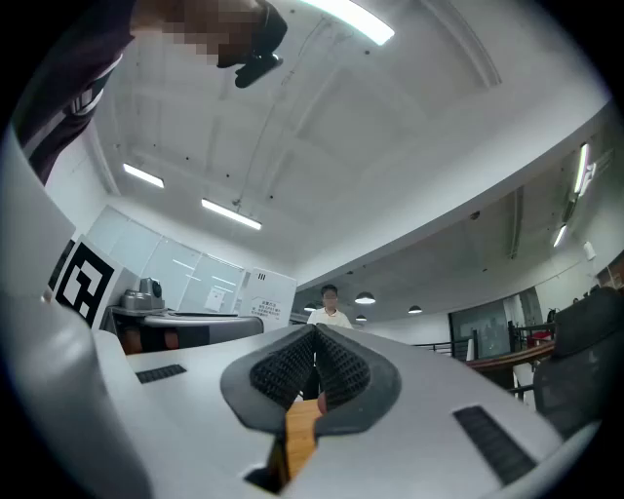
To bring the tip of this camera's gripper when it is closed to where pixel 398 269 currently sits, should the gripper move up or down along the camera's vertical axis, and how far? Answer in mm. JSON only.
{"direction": "down", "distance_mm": 631}

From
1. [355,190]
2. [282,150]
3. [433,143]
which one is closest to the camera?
[433,143]

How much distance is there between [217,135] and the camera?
2171 millimetres

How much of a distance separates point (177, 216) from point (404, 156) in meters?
5.34

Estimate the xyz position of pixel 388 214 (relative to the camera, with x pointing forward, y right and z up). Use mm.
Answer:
(1790, 979, 458)

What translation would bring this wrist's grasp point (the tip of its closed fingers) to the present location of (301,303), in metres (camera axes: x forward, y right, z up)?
(5.907, -0.512, -2.232)

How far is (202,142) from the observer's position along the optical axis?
2265 mm

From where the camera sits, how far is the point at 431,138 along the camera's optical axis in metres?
1.46

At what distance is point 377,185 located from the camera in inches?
88.34

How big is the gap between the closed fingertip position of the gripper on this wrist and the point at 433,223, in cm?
168.2

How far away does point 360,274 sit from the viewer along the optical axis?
16.979ft

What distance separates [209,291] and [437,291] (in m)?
8.32

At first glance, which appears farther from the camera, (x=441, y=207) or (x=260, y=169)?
(x=260, y=169)

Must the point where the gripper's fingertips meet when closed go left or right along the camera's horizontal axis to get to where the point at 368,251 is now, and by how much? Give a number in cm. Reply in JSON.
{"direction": "right", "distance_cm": 71.1}

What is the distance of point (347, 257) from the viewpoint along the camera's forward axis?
218.6 centimetres

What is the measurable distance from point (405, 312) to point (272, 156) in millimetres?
8320

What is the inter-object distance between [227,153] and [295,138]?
150.4cm

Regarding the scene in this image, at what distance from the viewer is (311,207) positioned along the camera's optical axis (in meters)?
3.43

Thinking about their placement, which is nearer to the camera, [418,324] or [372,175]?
[372,175]

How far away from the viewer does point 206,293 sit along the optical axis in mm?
2892

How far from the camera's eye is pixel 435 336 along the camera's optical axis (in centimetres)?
477.4

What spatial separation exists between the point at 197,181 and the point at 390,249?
4.57 metres

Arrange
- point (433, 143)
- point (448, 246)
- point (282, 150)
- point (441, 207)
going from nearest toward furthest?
point (441, 207) → point (433, 143) → point (282, 150) → point (448, 246)

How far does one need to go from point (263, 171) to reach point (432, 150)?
117.11 inches

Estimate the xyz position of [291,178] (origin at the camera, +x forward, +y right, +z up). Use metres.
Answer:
(2.898, -0.482, 1.490)

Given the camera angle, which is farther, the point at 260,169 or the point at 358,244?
the point at 260,169

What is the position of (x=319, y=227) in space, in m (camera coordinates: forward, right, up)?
(3.711, 0.135, 0.564)
